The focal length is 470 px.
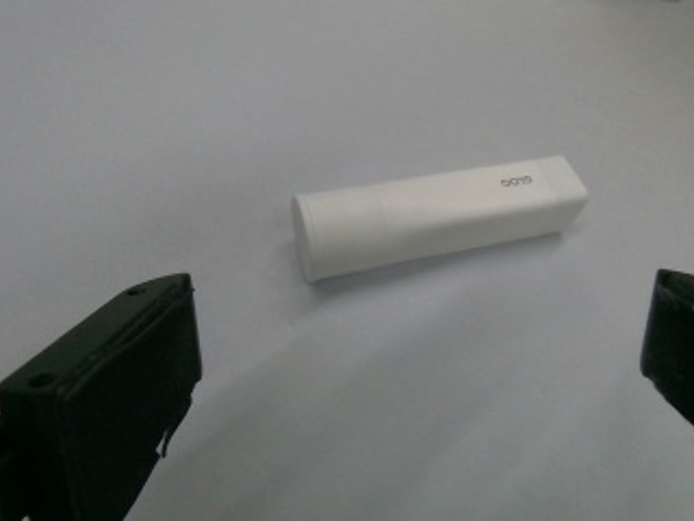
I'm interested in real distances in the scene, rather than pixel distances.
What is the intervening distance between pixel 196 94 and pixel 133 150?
0.035 m

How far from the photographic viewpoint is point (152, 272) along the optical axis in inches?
5.63

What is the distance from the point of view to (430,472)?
11.7 centimetres

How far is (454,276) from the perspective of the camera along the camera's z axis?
0.147 meters

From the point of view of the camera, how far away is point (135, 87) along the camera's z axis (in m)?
0.184

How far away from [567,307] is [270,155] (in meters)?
0.113

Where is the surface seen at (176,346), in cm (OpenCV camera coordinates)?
(-3.0, 1.5, 8.4)

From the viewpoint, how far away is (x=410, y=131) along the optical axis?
18.1cm

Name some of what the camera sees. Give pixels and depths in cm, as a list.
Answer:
- short white capped tube (439,215): 13.5 cm

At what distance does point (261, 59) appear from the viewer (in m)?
0.198

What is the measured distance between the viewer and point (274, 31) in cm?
20.9

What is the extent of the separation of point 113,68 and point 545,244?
17.7 centimetres

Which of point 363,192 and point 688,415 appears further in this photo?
point 363,192

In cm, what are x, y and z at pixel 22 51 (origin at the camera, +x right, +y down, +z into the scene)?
(-12.7, -8.2, 19.1)

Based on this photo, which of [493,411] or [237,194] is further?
[237,194]

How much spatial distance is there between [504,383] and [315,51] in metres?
0.156

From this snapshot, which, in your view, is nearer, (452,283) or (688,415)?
(688,415)

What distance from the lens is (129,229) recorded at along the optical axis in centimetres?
15.0
